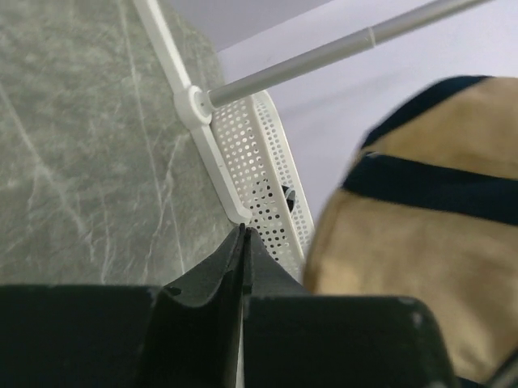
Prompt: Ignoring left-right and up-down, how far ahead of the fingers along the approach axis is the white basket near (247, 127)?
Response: 0.307m

